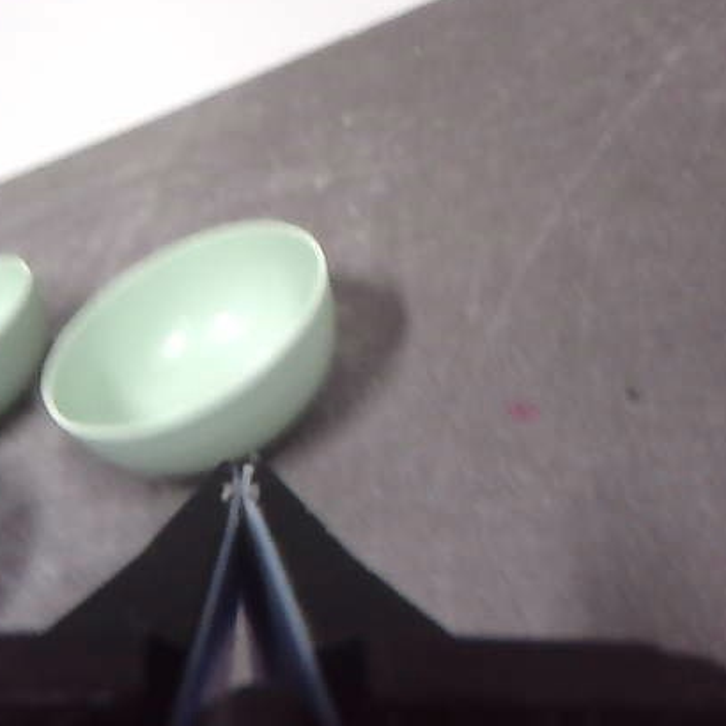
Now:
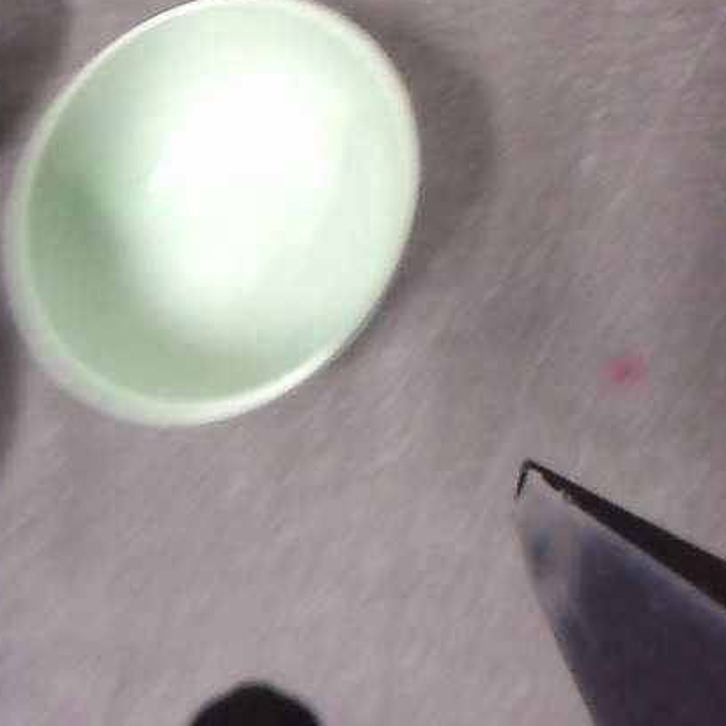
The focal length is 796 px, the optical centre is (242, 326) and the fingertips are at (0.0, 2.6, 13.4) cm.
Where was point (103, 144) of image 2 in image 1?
[116, 351]
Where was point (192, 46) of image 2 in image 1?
[182, 279]
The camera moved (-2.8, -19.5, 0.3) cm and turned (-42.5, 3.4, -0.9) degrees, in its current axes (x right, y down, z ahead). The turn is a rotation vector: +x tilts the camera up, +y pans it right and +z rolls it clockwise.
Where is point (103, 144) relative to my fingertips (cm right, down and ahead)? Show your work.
Match in image 1: (116, 351)
Lens distortion: small
Corrected for the turn = (116, 351) rotated by (42.5, -3.4, 0.9) degrees = (21, -368)
Parallax in y = -368 - 144 = -512 px
Pixels from centre = -368 - 326 = -694 px
Depth = (focal length · move down - pixels from centre · move ahead) / parallax = (796 · (-19.5) - (-694) · 0.3) / (-512) = (-15522 - (-208.2)) / (-512) = -15313.8 / (-512) = 29.9 cm
Right of the camera = (x - centre x) · depth / focal length = (103 - 242) · 29.9 / 796 = -5.2 cm
Down from the camera = (y - centre y) · depth / focal length = (144 - 326) · 29.9 / 796 = -6.8 cm
Offset = (right, down, depth) - fingertips = (-5.2, -6.8, 29.9) - (0.0, 2.6, 13.4) = (-5.2, -9.4, 16.5) cm
Would the fingertips close on that exact spot? no
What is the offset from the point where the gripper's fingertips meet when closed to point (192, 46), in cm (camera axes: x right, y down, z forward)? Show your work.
Match in image 1: (182, 279)
Lens distortion: small
Corrected for the turn = (182, 279) rotated by (42.5, -3.4, 0.9) degrees = (102, -501)
Parallax in y = -501 - 46 = -547 px
Pixels from centre = -501 - 326 = -827 px
Depth = (focal length · move down - pixels from centre · move ahead) / parallax = (796 · (-19.5) - (-827) · 0.3) / (-547) = (-15522 - (-248.1)) / (-547) = -15273.9 / (-547) = 27.9 cm
Right of the camera = (x - centre x) · depth / focal length = (192 - 242) · 27.9 / 796 = -1.8 cm
Down from the camera = (y - centre y) · depth / focal length = (46 - 326) · 27.9 / 796 = -9.8 cm
Offset = (right, down, depth) - fingertips = (-1.8, -9.8, 27.9) - (0.0, 2.6, 13.4) = (-1.8, -12.4, 14.5) cm
Would the fingertips close on that exact spot? no
